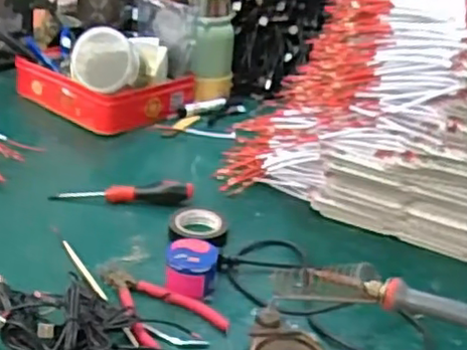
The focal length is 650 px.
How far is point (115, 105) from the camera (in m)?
1.032
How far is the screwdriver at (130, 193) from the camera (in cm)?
82.8
